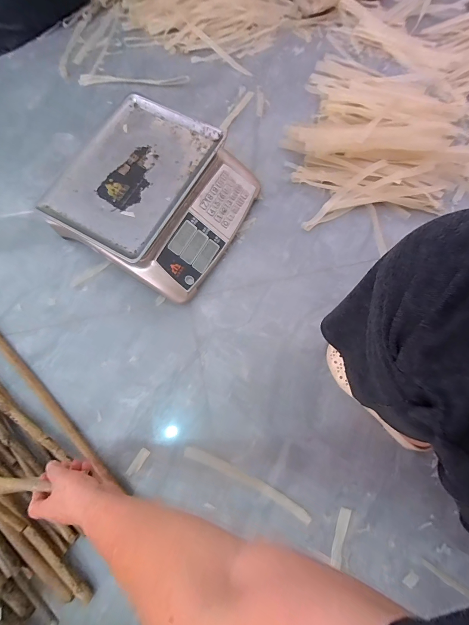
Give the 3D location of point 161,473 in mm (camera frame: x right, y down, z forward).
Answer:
(-131, 289, 529)

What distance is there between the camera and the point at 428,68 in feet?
2.546

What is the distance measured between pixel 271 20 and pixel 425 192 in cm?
69.4

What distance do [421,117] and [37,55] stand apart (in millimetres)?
1032

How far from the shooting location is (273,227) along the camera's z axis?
0.671m

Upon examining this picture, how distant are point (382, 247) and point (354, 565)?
602 mm

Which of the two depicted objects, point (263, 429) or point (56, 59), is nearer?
point (263, 429)

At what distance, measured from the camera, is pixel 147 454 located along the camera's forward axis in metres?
0.542

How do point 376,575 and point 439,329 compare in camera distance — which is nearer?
point 439,329

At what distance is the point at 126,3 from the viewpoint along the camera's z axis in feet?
2.785

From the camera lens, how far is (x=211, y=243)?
626 millimetres

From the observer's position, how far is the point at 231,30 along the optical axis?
2.751ft

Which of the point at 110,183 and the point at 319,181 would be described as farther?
the point at 319,181

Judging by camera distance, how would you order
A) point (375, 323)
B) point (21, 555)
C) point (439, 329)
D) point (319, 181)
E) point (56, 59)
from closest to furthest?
point (439, 329), point (375, 323), point (21, 555), point (319, 181), point (56, 59)

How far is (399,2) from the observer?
86.5cm

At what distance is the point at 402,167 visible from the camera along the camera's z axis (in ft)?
2.217

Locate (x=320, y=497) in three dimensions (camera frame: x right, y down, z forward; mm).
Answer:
(153, 331, 527)

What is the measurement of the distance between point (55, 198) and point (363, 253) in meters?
0.643

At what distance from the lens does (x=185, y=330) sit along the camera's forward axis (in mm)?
616

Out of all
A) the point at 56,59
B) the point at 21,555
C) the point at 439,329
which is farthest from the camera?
the point at 56,59

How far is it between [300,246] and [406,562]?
609 mm

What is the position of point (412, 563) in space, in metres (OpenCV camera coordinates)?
(0.300, 0.424, 0.498)

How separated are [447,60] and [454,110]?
0.526ft
